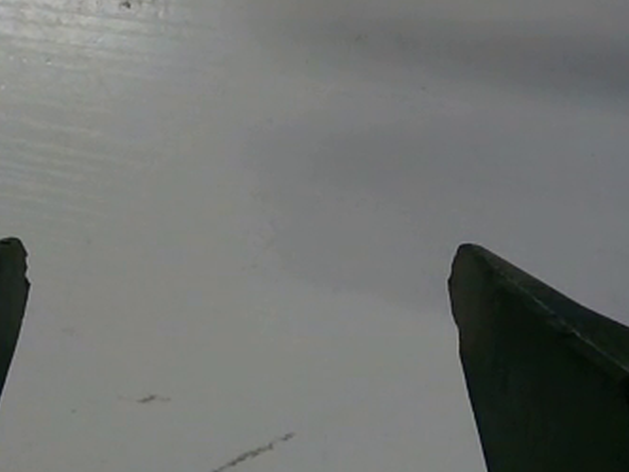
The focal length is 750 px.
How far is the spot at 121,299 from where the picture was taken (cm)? 26.8 cm
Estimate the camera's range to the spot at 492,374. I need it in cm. 12.7 cm
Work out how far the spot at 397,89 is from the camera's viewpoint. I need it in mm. 218 mm
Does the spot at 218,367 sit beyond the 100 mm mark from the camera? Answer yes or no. yes
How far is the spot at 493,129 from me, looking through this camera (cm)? 22.3 cm
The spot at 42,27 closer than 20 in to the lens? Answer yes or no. yes
